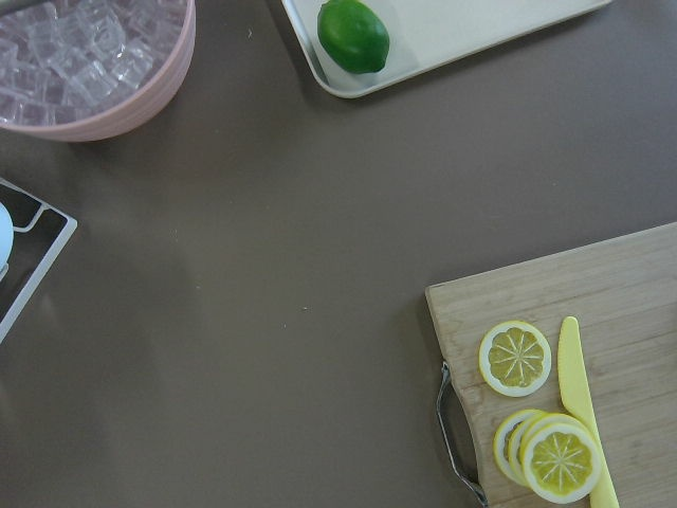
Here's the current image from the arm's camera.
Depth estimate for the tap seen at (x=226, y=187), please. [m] I don't see the tap anywhere in the frame.
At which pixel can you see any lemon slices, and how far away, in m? (x=540, y=430), 0.365 m
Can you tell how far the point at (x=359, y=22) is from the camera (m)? 0.387 m
